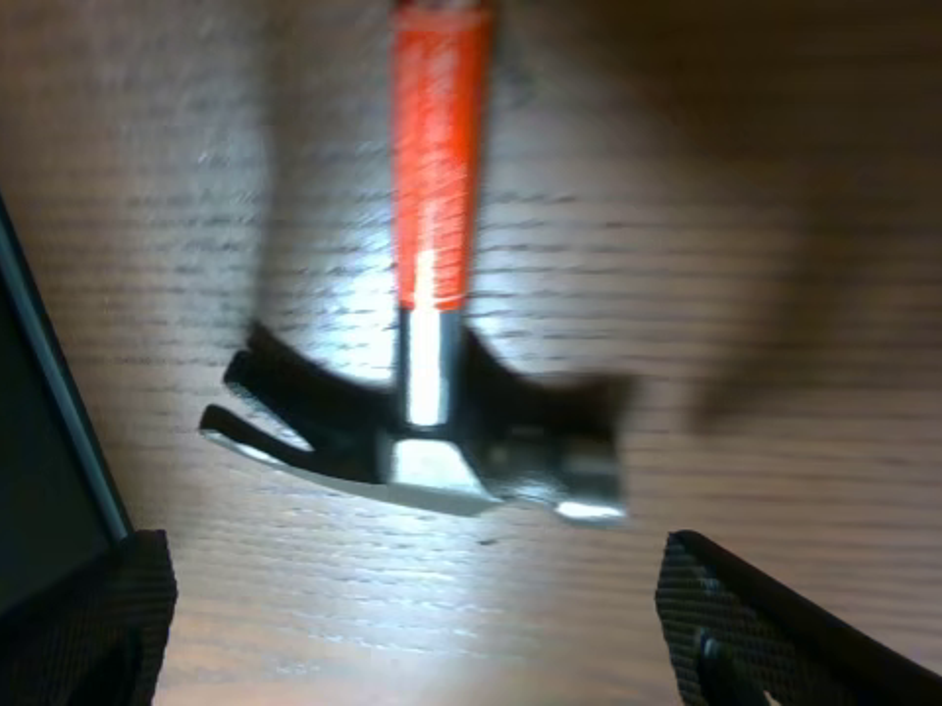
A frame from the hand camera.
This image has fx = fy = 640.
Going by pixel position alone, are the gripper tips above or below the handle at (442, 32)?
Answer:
below
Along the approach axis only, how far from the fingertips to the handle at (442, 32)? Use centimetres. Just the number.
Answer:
0.6
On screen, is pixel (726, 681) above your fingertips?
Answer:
no
